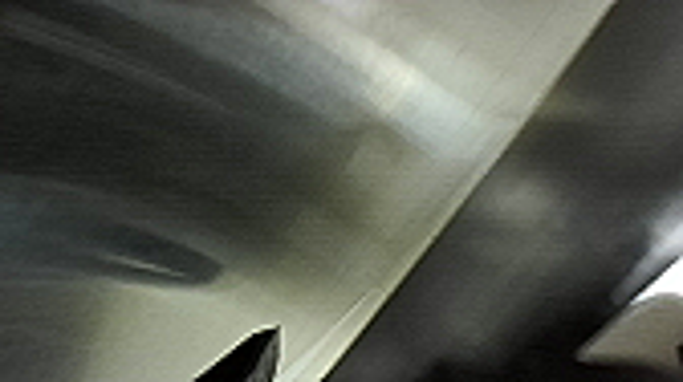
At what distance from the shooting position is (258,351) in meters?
0.086

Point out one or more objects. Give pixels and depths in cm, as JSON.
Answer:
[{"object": "dishwasher", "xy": [306, 152], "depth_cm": 11.6}]

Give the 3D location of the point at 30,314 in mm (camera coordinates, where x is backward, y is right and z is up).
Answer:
(-104, -88, -35)

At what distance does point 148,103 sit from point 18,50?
0.086ft

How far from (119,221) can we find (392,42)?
0.311 feet

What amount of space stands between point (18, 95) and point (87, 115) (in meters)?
0.013

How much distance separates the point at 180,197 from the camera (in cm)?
10.5

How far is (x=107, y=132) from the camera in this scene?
90 mm

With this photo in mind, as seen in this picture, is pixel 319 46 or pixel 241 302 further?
pixel 241 302

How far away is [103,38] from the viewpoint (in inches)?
3.23

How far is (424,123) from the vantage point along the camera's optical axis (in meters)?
0.134

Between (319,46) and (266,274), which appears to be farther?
(266,274)

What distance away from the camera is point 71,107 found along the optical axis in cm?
8.6

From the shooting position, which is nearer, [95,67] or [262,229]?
[95,67]

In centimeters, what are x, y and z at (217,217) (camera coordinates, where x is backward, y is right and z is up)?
(-11.3, -3.8, -0.8)

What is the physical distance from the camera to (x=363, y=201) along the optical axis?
138 mm

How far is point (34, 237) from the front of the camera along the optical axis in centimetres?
9.5
